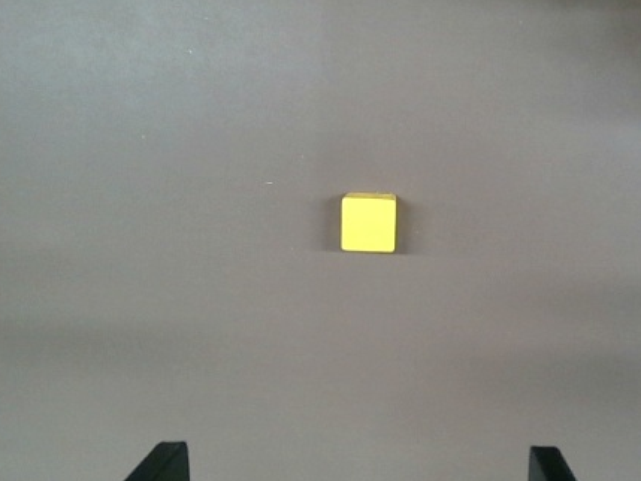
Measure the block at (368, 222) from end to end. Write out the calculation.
Actual size ≈ 5.4 cm
Edge pixels: (367, 252), (370, 193)
Size in the image = √((370 − 367)² + (252 − 193)²) = 59 px
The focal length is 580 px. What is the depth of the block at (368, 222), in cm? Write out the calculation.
Distance from the camera = focal length × actual size ÷ size in the image = 580 × 5.4 ÷ 59 = 53.1 cm
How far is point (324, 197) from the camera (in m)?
0.579
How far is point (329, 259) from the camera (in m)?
0.592
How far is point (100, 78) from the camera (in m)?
0.557
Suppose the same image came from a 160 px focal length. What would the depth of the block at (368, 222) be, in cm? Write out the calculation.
Distance from the camera = focal length × actual size ÷ size in the image = 160 × 5.4 ÷ 59 = 14.6 cm
